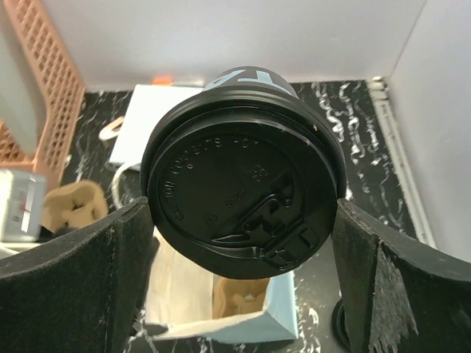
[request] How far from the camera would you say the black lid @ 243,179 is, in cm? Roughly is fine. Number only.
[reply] 14
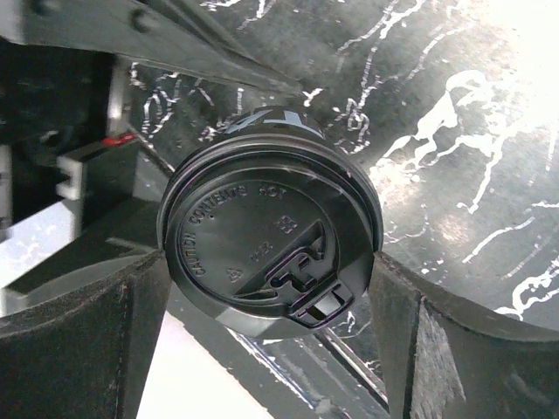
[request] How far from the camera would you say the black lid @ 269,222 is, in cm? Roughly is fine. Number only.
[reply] 14
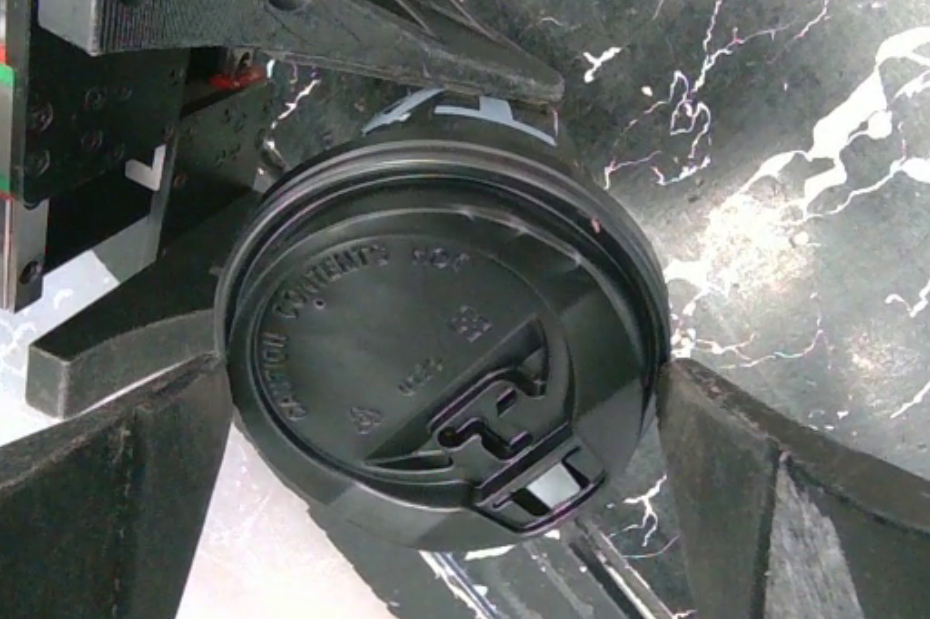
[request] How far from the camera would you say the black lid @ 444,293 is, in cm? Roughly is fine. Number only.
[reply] 14
